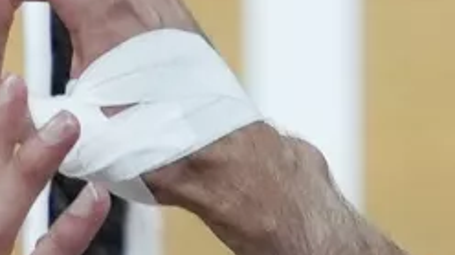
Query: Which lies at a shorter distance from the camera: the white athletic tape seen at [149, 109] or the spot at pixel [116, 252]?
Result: The white athletic tape seen at [149, 109] is nearer.
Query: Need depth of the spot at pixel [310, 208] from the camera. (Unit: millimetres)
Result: 1360 millimetres or so.
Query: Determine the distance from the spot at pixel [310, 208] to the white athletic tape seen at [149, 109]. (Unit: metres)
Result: approx 0.092 metres
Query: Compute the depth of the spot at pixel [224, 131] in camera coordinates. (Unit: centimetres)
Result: About 133.9 centimetres from the camera.
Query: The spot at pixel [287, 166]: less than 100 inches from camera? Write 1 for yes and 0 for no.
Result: 1
